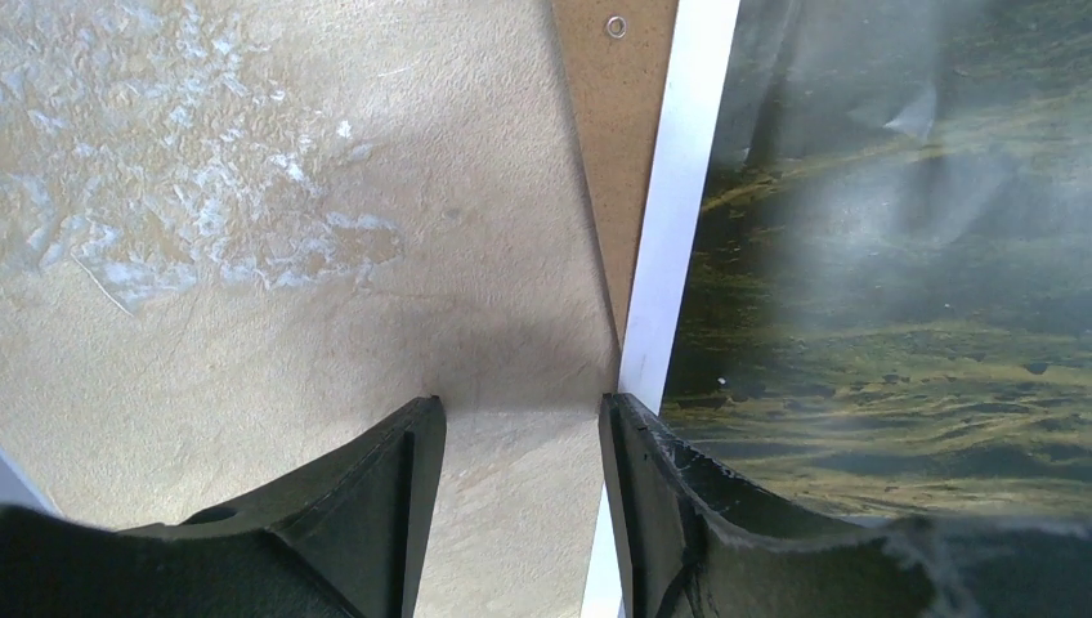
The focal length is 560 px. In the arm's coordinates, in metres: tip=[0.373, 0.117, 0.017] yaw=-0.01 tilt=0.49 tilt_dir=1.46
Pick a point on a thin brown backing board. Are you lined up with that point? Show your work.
Thin brown backing board: at (616, 67)
Spot straight below the gripper: (525, 401)
Error right in the image ≈ 0.020 m
Error up in the image ≈ 0.084 m
Image right, in the arm's axes = (cos(yaw), sin(yaw)) = (cos(-0.01), sin(-0.01)) = (1.000, -0.010)
Image up, in the arm's axes = (-sin(yaw), cos(yaw)) = (0.010, 1.000)
Move = error right × image right + error up × image up = 0.020 × (1.000, -0.010) + 0.084 × (0.010, 1.000) = (0.021, 0.084) m
Target = tip + move = (0.373, 0.117) + (0.021, 0.084) = (0.394, 0.201) m
Length of the move = √(0.021² + 0.084²) = 0.087 m
Lined up (within 0.02 m)? 0.087 ≥ 0.02, so no
